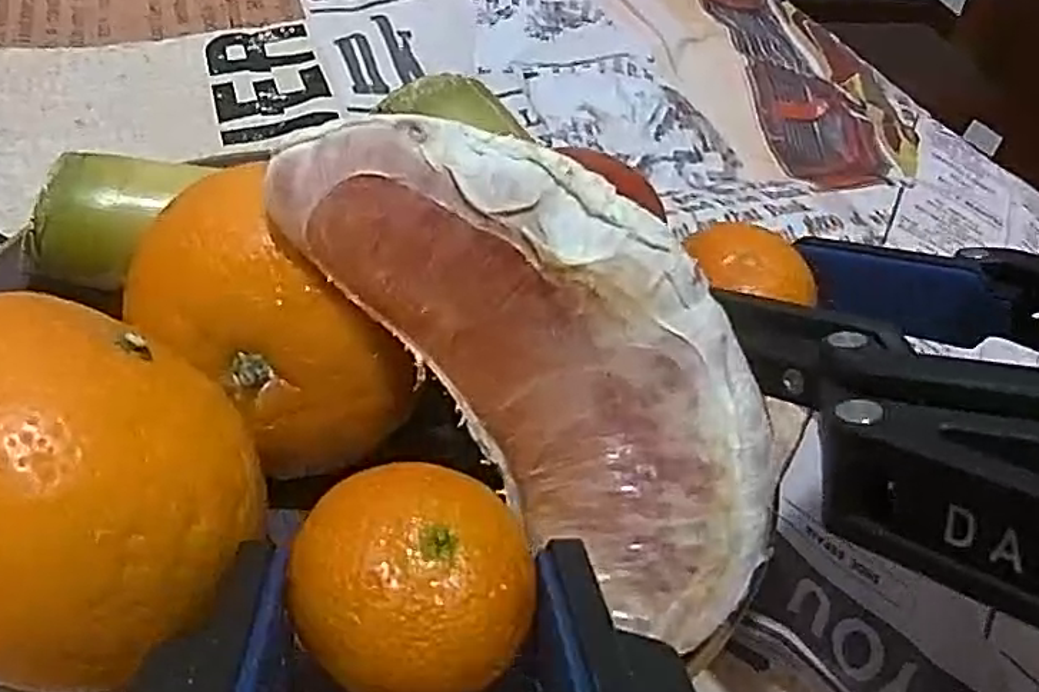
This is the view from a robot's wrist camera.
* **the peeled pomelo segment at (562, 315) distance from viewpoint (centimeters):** 13.4
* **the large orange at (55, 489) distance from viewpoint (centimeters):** 10.6
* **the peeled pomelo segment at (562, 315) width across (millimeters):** 44
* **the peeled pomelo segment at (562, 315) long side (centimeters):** 9.4
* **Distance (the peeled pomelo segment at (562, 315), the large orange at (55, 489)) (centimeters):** 7.8
